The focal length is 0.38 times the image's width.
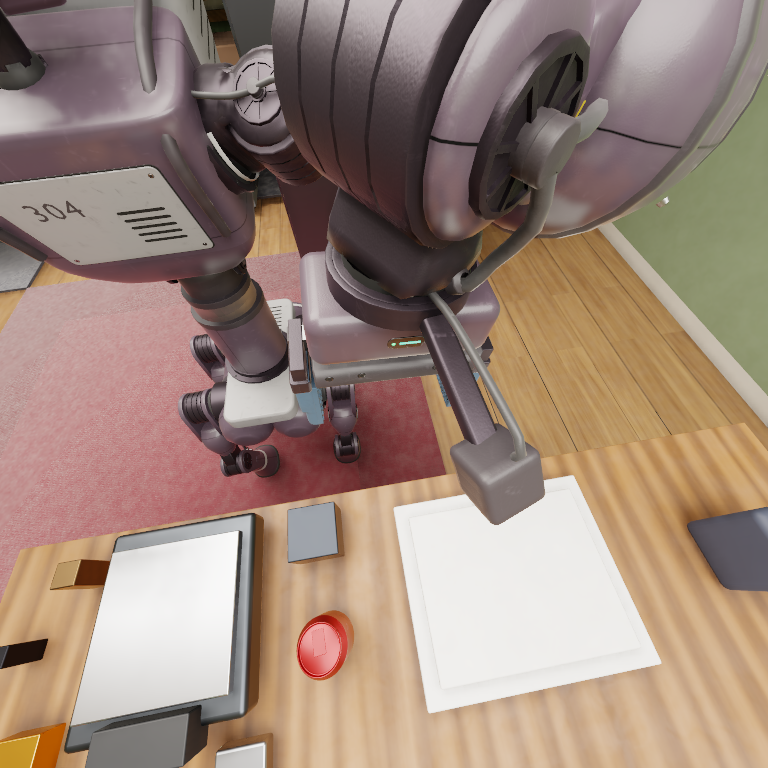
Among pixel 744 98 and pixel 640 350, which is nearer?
pixel 744 98

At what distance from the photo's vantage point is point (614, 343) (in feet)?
5.354

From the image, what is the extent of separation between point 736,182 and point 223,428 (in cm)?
219.9

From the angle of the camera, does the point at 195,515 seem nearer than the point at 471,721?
No

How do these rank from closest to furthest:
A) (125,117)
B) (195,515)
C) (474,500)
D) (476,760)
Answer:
(474,500), (125,117), (476,760), (195,515)

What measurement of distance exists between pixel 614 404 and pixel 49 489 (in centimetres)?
245.9

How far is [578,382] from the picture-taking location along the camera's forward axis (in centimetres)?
152.3

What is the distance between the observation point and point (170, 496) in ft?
4.250

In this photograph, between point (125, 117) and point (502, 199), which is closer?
point (502, 199)

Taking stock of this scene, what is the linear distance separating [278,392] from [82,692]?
597 mm

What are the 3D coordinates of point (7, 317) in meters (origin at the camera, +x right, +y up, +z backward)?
(-2.222, 0.392, -1.893)

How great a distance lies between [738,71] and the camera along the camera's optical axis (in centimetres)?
11.0

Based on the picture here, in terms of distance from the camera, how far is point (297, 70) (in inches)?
3.33

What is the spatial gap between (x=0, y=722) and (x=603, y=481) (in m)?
0.904

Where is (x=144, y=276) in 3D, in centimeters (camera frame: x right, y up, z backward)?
(-38.9, 17.5, -52.2)

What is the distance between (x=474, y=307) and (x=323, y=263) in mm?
76

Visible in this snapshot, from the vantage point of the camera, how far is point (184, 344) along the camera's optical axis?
1.704 metres

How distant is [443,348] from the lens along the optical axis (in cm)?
12.7

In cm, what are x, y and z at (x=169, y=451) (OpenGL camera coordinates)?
(-93.3, -29.4, -139.5)

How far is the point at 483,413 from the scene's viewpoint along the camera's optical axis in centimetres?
12.2

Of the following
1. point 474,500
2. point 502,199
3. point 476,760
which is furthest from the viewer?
point 476,760

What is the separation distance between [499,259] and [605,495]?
0.566 metres

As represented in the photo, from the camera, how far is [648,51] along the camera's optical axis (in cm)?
10.3
